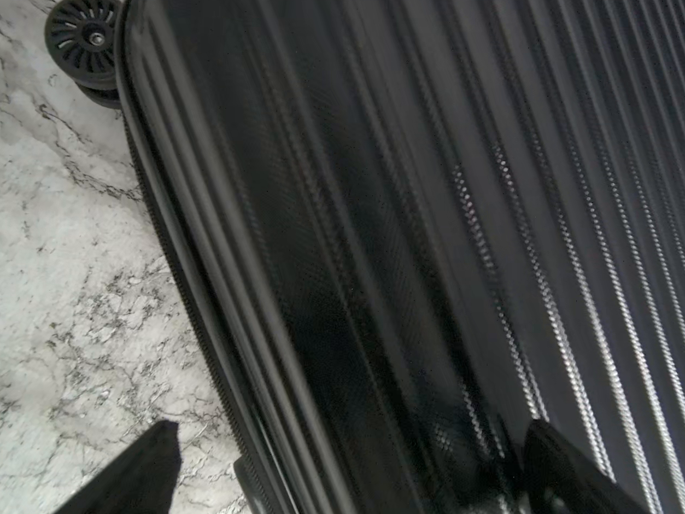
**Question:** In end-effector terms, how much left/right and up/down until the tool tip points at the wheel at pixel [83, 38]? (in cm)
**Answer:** 14.0 centimetres left and 8.4 centimetres up.

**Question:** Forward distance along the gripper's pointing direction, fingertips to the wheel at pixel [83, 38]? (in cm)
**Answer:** 16.0 centimetres.

